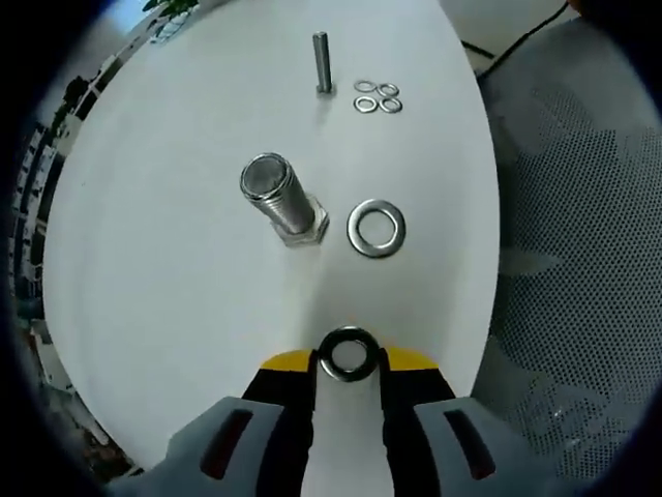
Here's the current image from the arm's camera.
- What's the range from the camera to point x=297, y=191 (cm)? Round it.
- 8cm
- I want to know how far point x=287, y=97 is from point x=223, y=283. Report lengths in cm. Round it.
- 16cm
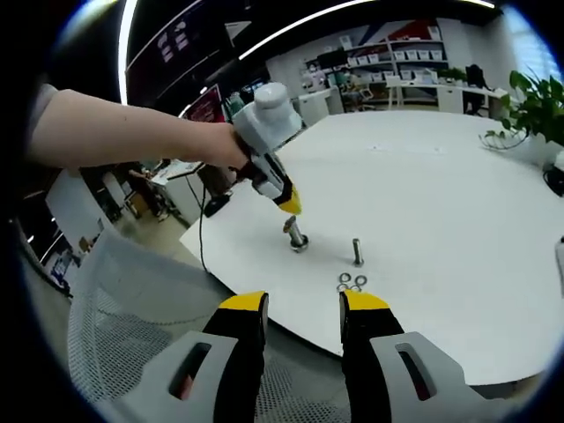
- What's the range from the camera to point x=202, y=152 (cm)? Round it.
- 20cm
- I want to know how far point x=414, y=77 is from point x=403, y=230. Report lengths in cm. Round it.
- 527cm
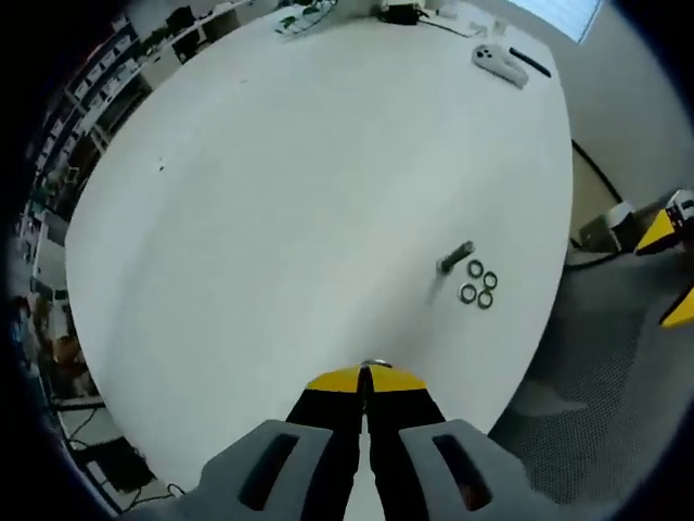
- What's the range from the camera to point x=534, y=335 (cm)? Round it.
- 19cm
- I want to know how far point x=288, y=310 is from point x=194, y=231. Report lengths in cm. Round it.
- 16cm
